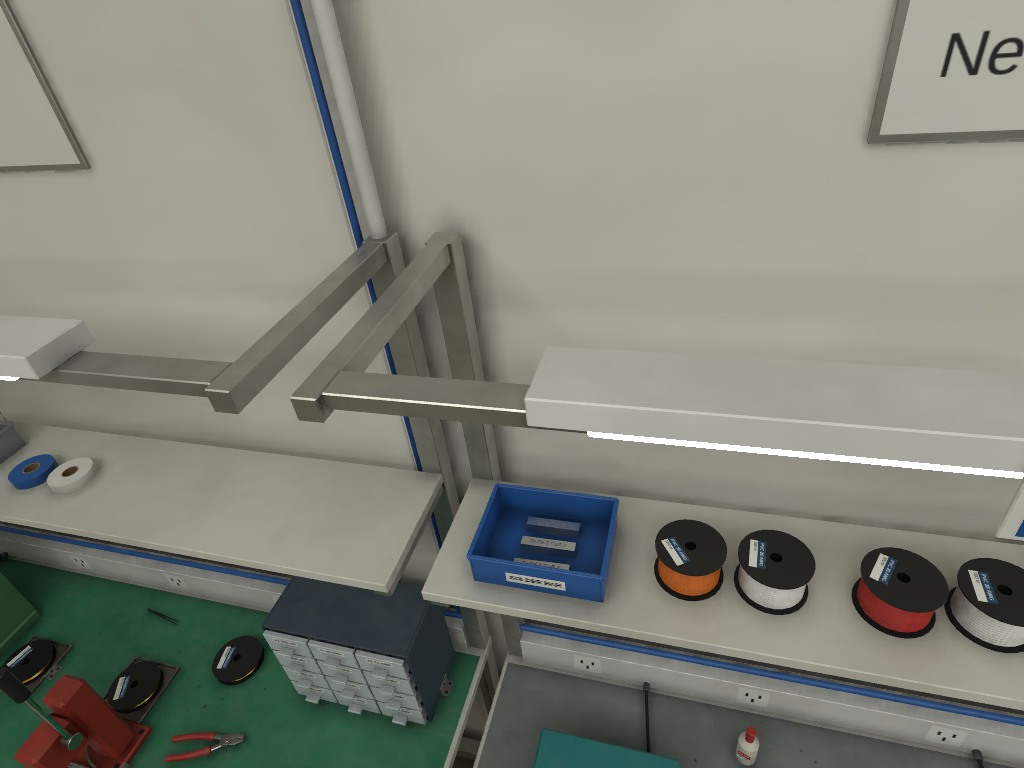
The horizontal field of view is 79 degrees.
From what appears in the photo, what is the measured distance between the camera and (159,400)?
1.35m

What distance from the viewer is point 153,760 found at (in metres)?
1.37

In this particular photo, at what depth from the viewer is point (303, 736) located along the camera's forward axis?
1373mm

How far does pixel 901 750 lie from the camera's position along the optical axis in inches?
48.12

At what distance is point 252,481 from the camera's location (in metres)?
1.19

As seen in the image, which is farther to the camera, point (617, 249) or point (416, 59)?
point (617, 249)

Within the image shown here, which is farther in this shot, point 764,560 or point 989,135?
point 764,560

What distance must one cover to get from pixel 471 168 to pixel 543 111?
0.418 feet

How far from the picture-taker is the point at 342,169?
0.85 meters

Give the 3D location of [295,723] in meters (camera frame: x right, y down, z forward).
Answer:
(-0.491, 0.770, 1.398)

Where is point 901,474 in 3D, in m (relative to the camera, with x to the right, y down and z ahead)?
(0.602, 0.140, 0.953)

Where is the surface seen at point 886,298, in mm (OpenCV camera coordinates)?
(486, -111, 801)

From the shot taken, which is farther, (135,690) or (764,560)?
(135,690)

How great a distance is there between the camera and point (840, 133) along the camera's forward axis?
705 millimetres

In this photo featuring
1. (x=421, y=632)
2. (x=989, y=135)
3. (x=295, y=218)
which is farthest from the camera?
(x=421, y=632)

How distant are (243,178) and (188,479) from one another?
2.009ft

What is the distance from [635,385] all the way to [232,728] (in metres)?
1.41

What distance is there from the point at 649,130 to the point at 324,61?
1.431 ft

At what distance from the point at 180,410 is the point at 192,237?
46.8cm

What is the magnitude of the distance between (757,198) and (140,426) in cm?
138.6

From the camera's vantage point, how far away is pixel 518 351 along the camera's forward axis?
3.318ft

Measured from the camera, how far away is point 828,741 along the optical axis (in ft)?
4.10

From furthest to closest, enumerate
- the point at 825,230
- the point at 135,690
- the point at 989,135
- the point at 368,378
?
1. the point at 135,690
2. the point at 825,230
3. the point at 989,135
4. the point at 368,378
